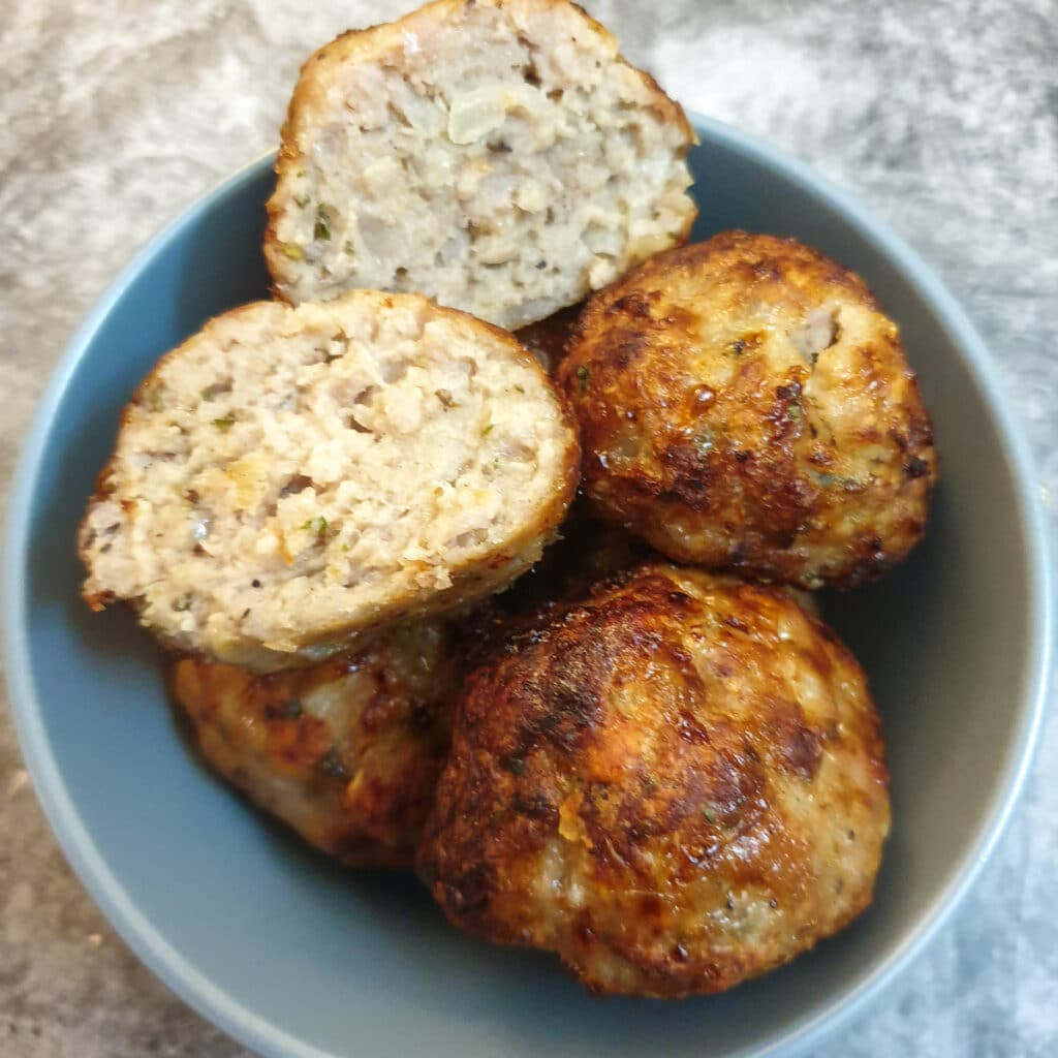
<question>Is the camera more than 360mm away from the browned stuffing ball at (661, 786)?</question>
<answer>no</answer>
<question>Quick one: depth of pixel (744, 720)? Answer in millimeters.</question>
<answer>about 157mm</answer>
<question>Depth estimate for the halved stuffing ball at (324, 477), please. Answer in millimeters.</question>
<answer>about 160mm</answer>
